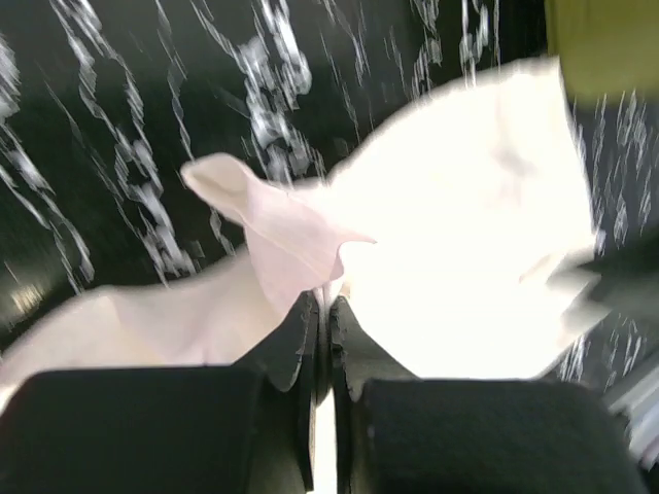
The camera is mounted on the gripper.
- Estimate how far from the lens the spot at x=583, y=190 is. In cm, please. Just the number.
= 49.2
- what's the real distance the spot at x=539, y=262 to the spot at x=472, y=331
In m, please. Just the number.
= 0.118
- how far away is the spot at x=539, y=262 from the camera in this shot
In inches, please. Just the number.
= 18.2
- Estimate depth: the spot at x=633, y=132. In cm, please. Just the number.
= 55.7
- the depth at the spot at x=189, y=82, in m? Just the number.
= 0.277
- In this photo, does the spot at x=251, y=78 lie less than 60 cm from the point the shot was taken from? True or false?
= true
